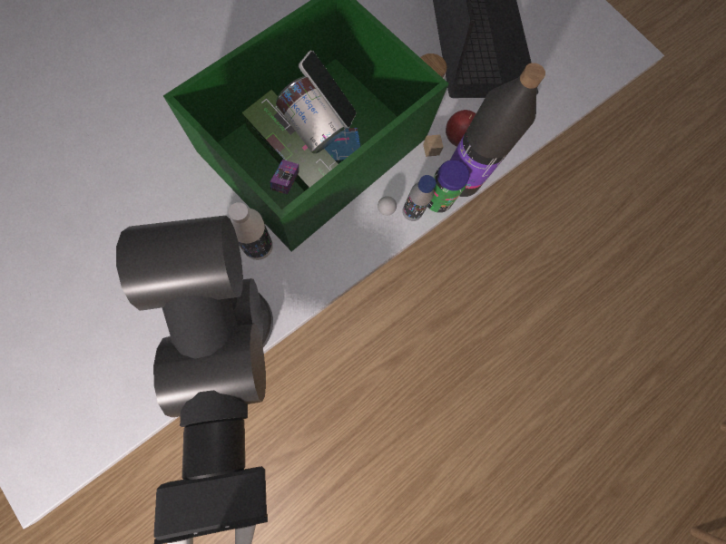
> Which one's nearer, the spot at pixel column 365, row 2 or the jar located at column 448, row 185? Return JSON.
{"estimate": "jar located at column 448, row 185"}
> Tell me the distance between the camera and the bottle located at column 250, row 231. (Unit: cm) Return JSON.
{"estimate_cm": 62.8}
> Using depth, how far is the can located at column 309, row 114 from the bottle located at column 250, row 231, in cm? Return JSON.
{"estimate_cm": 22.2}
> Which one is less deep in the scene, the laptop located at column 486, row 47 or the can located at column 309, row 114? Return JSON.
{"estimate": "can"}
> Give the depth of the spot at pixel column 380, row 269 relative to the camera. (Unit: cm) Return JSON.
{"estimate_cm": 141.1}
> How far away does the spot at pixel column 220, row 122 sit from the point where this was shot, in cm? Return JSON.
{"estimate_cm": 76.9}
